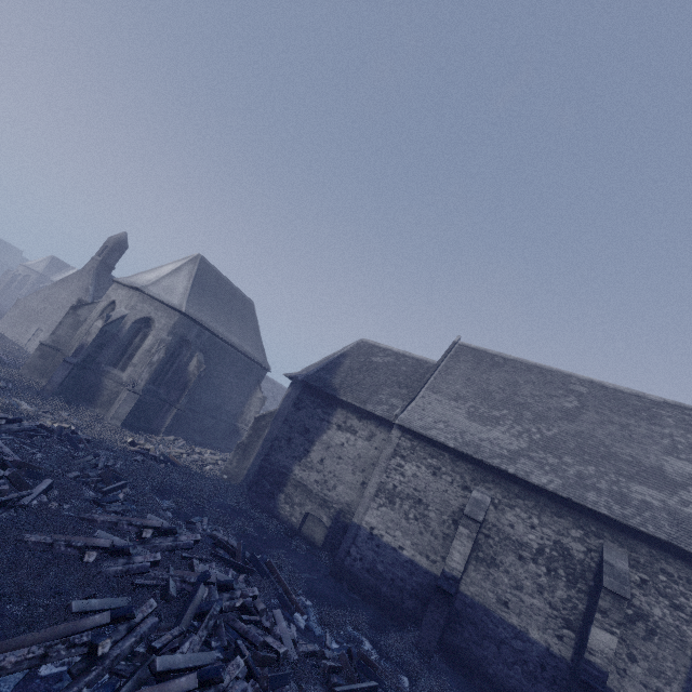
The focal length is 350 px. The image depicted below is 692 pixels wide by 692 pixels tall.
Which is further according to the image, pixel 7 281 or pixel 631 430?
pixel 7 281

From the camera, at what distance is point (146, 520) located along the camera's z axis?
993 centimetres

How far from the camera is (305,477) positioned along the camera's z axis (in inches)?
685

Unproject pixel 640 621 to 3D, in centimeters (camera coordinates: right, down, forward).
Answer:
(915, 854, 1074)

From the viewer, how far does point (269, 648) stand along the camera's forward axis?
7492 mm

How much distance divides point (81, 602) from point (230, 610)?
3.34 m

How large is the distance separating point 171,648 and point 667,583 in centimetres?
1420

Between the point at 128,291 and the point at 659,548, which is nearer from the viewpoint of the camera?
the point at 659,548

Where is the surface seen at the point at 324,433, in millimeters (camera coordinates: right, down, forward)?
(-1099, 4536, 18031)

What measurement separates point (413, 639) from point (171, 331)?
1973 cm

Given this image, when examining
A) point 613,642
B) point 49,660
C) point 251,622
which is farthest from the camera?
point 613,642

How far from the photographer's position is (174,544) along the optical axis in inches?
381

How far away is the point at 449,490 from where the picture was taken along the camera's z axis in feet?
46.7

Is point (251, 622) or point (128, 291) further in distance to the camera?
point (128, 291)

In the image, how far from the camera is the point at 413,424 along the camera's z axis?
15.7 meters

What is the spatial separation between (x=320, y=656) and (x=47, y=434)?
40.7ft

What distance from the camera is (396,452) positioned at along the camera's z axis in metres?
15.7

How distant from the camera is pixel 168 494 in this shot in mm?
14305

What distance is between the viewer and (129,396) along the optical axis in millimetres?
19375

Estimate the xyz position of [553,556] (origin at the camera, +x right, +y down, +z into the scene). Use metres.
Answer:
(7.27, 7.39, 12.16)

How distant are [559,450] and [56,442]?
19.5m

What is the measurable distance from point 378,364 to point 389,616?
39.1 ft

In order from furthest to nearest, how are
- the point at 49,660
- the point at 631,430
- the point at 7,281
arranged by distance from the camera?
the point at 7,281
the point at 631,430
the point at 49,660
